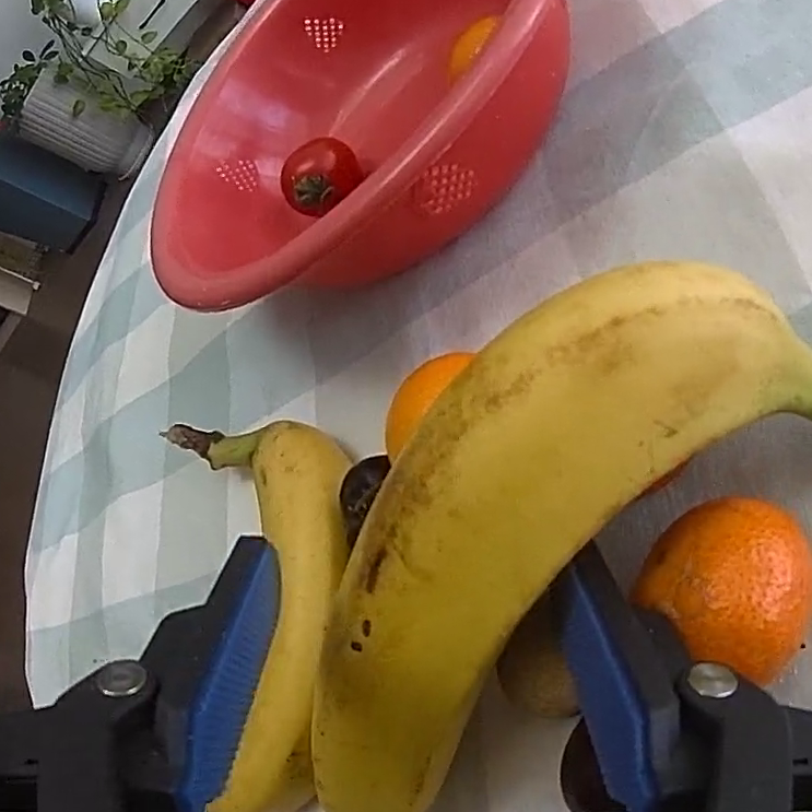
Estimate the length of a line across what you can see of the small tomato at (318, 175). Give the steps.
Real size ≈ 3.2 cm
Endpoints: (288, 203), (350, 147)
Size in pixels = √((350 - 288)² + (203 - 147)²) = 84 px
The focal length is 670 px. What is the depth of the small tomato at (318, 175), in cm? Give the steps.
Depth = focal length · real size / size in pixels = 670 · 3.2 / 84 = 25.5 cm
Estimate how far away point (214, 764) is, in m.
0.073
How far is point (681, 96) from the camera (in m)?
0.168
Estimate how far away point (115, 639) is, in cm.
28.6
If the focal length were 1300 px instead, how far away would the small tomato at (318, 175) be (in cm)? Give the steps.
Depth = focal length · real size / size in pixels = 1300 · 3.2 / 84 = 49.5 cm
